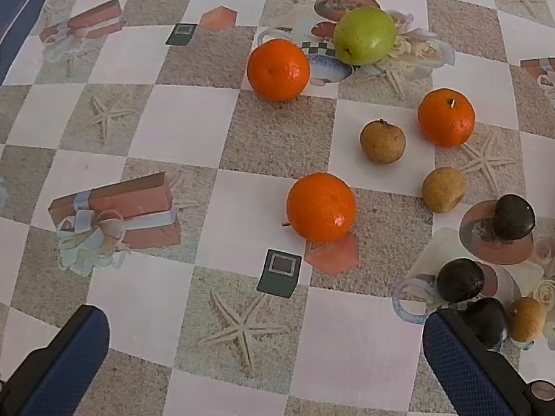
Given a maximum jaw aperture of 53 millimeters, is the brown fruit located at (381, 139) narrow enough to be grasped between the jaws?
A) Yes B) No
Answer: A
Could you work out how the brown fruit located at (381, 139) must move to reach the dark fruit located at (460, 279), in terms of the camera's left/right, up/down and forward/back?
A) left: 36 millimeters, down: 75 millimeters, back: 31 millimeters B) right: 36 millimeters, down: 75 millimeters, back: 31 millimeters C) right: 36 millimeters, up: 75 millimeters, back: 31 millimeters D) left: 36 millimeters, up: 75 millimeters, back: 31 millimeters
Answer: B
